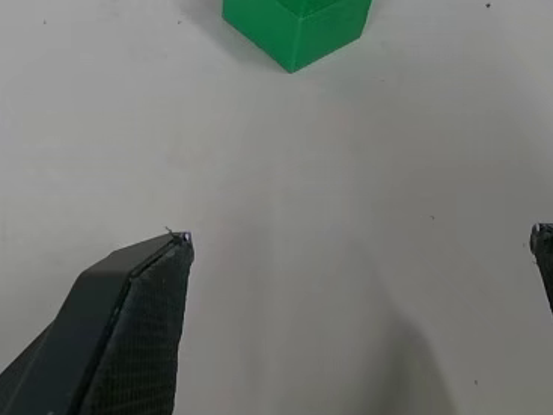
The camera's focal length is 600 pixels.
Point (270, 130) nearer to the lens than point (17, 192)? No
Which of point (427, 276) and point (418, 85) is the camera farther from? point (418, 85)
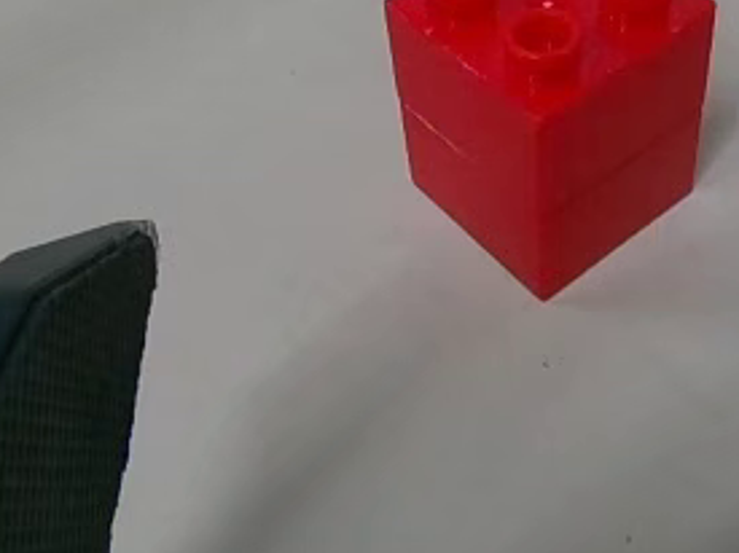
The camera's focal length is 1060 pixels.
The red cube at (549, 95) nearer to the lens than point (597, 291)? Yes
